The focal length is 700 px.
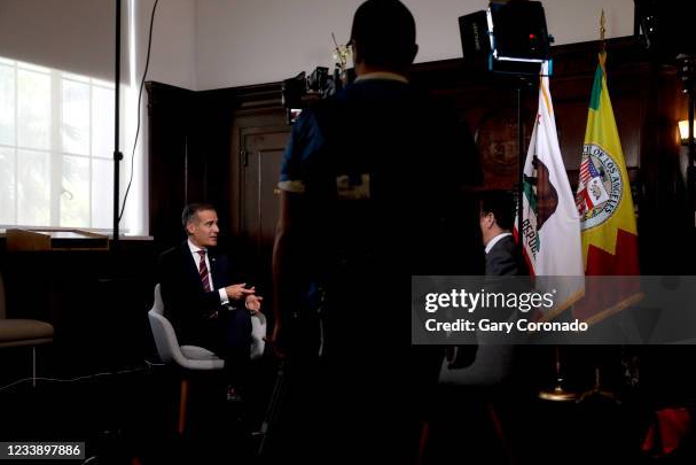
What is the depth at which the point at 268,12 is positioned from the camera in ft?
19.3

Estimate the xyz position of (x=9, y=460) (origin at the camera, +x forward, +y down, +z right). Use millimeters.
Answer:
(2891, 944, -1400)

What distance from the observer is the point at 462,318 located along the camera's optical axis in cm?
281

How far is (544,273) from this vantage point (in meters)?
3.97

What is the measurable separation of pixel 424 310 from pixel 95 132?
4.12m

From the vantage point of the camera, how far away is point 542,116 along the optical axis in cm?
415

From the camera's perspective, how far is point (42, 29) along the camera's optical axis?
5.00m

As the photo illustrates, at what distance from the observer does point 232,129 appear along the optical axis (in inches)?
239

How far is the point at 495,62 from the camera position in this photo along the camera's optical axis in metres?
3.09

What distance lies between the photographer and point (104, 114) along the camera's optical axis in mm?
5485

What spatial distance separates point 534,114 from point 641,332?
1.59m

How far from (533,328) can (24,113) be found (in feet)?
12.1

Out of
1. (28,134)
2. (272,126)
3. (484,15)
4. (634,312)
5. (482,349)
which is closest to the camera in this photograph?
(482,349)

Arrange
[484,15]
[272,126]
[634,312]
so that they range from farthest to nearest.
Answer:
[272,126], [634,312], [484,15]

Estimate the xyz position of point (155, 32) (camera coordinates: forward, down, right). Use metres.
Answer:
(5.80, -1.66, -1.60)

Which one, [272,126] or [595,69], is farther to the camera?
[272,126]

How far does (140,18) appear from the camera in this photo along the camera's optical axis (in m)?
5.66

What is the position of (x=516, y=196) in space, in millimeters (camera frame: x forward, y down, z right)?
(4315, -220, 1042)

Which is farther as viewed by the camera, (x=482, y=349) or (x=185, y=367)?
(x=185, y=367)

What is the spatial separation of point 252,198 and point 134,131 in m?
1.10

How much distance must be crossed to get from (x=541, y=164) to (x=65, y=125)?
3427mm

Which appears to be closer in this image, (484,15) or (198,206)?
(484,15)

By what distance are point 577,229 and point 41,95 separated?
3763mm
